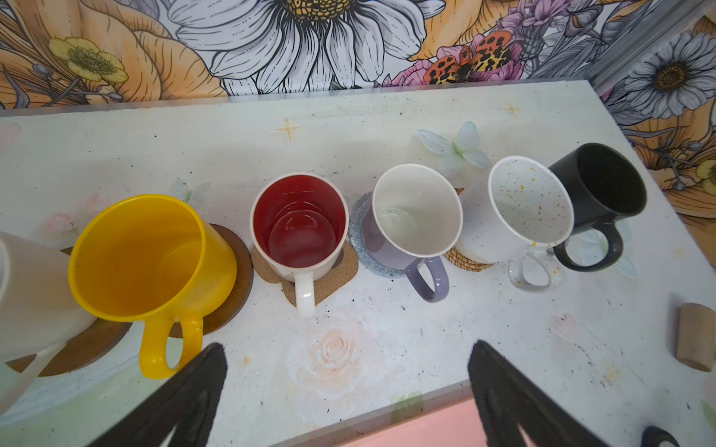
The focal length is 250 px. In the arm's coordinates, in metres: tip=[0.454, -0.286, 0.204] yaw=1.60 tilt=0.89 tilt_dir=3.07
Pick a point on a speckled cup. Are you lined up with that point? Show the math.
Speckled cup: pixel (518, 211)
Spot straight below the gripper: (322, 344)
Gap right in the image ≈ 0.227 m
Gap up in the image ≈ 0.134 m
Image right, in the arm's axes = (cos(yaw), sin(yaw)) = (cos(1.60), sin(1.60)) = (-0.029, 1.000)
Image up, in the arm's axes = (-sin(yaw), cos(yaw)) = (-1.000, -0.029)
Move = gap right * image right + gap up * image up = 0.227 * (-0.029, 1.000) + 0.134 * (-1.000, -0.029) = (-0.141, 0.223) m
Target = tip + move = (0.454, -0.286) + (-0.141, 0.223) = (0.313, -0.063) m
Length of the move = sqrt((-0.141)^2 + 0.223^2) = 0.264 m
Lined up (within 0.02 m)? 0.264 >= 0.02, so no
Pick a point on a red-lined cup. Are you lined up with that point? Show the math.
Red-lined cup: pixel (299, 210)
Spot straight below the gripper: (322, 344)
Gap right in the image ≈ -0.032 m
Gap up in the image ≈ 0.130 m
Image right, in the arm's axes = (cos(yaw), sin(yaw)) = (cos(1.60), sin(1.60)) = (-0.029, 1.000)
Image up, in the arm's axes = (-sin(yaw), cos(yaw)) = (-1.000, -0.029)
Move = gap right * image right + gap up * image up = -0.032 * (-0.029, 1.000) + 0.130 * (-1.000, -0.029) = (-0.129, -0.036) m
Target = tip + move = (0.454, -0.286) + (-0.129, -0.036) = (0.325, -0.322) m
Length of the move = sqrt((-0.129)^2 + (-0.036)^2) = 0.134 m
Lined up (within 0.02 m)? 0.134 >= 0.02, so no
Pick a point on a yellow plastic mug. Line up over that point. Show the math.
Yellow plastic mug: pixel (140, 264)
Spot straight below the gripper: (322, 344)
Gap right in the image ≈ -0.166 m
Gap up in the image ≈ 0.062 m
Image right, in the arm's axes = (cos(yaw), sin(yaw)) = (cos(1.60), sin(1.60)) = (-0.029, 1.000)
Image up, in the arm's axes = (-sin(yaw), cos(yaw)) = (-1.000, -0.029)
Move = gap right * image right + gap up * image up = -0.166 * (-0.029, 1.000) + 0.062 * (-1.000, -0.029) = (-0.057, -0.168) m
Target = tip + move = (0.454, -0.286) + (-0.057, -0.168) = (0.397, -0.454) m
Length of the move = sqrt((-0.057)^2 + (-0.168)^2) = 0.177 m
Already lined up (within 0.02 m)? 0.177 >= 0.02, so no
